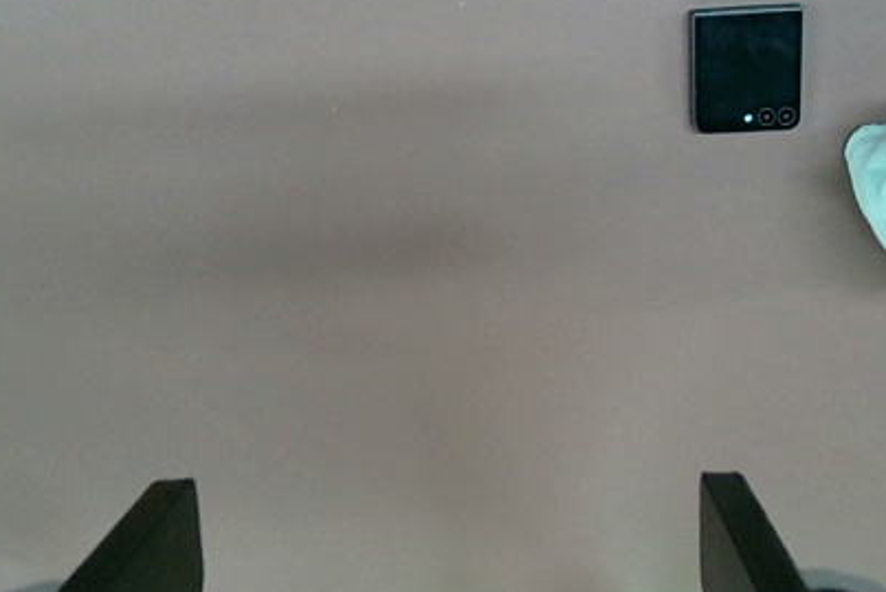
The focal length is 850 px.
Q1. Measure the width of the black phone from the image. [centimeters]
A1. Roughly 7.2 cm

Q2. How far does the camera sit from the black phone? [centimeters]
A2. Roughly 56.0 cm

